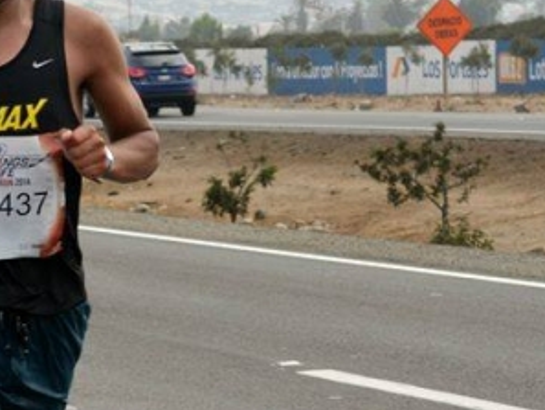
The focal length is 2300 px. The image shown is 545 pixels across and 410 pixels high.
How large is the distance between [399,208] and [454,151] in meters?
3.43

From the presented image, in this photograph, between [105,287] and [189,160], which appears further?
[189,160]

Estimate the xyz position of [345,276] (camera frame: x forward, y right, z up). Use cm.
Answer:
(1539, 49, -48)

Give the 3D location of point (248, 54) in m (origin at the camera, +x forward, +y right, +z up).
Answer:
(66.70, -0.69, 4.35)

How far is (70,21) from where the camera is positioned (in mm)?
5052

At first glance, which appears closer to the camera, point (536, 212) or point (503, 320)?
point (503, 320)

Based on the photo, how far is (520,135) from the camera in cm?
3314

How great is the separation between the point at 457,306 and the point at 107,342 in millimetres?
2531

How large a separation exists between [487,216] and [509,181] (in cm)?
274

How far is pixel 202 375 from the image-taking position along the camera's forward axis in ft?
35.3

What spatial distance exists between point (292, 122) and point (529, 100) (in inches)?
478

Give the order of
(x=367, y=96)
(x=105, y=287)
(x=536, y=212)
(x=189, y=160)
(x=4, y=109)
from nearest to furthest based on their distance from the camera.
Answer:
1. (x=4, y=109)
2. (x=105, y=287)
3. (x=536, y=212)
4. (x=189, y=160)
5. (x=367, y=96)

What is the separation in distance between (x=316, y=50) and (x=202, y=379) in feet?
178

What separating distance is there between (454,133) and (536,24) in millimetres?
29393

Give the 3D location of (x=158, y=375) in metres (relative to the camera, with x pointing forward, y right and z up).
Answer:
(10.79, -0.53, -0.80)

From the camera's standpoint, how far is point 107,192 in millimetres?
31907

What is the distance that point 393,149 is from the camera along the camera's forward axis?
29043mm

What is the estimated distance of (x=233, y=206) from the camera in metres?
25.4

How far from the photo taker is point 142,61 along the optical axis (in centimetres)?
4688

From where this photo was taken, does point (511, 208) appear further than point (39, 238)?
Yes

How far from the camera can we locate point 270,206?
29683 mm

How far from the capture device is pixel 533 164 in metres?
30.7

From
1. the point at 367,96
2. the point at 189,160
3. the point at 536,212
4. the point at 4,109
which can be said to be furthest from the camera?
the point at 367,96
